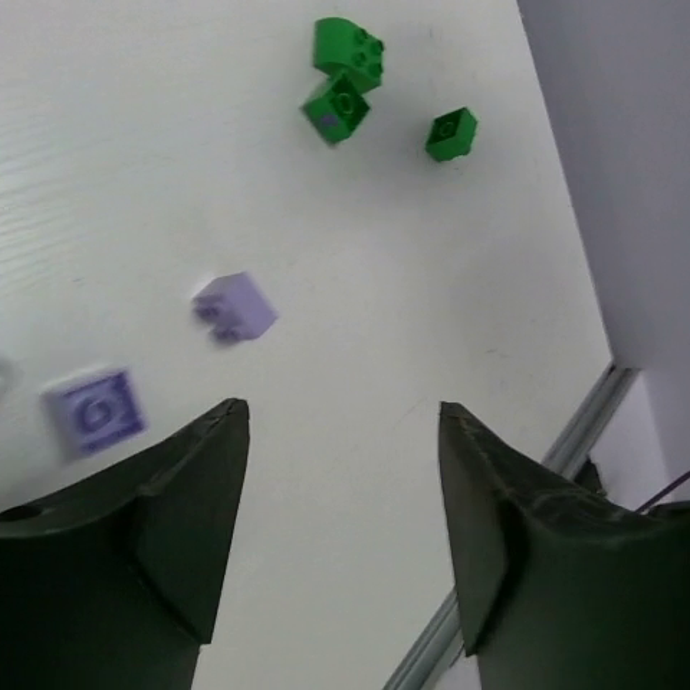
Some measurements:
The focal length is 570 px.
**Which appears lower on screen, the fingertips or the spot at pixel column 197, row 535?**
the spot at pixel column 197, row 535

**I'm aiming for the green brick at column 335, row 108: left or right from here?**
left

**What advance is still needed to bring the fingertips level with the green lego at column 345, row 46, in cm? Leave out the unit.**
30.8

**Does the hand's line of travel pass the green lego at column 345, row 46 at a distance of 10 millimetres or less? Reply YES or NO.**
NO

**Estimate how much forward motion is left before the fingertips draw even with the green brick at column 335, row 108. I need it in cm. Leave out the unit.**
26.6

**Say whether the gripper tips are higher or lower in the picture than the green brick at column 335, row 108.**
lower

